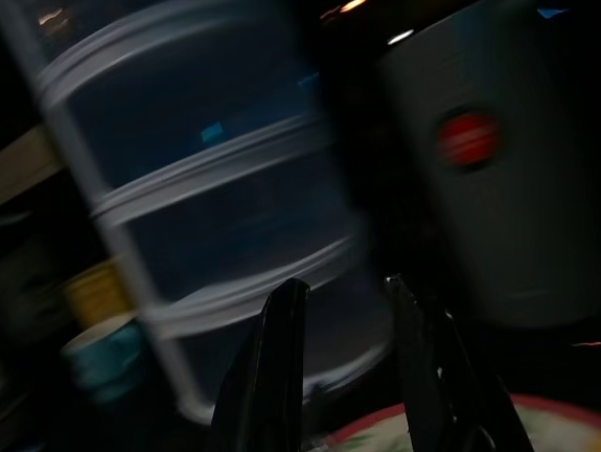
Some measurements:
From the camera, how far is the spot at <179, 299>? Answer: Looks like 35.0 cm.
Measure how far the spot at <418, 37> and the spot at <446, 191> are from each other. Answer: They're about 12.2 cm apart.
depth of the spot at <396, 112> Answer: Depth: 36.3 cm.
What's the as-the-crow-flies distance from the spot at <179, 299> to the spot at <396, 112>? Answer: About 24.0 cm apart.
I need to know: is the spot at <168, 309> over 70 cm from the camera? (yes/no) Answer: No.
